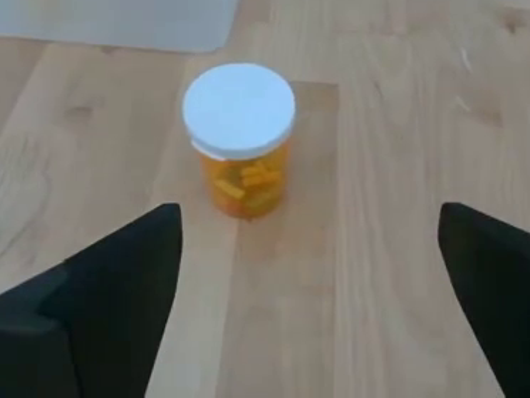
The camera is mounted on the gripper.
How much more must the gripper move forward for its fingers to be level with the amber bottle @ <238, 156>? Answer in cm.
Approximately 6.7 cm
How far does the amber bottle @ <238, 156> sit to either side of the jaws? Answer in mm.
23 mm to the left
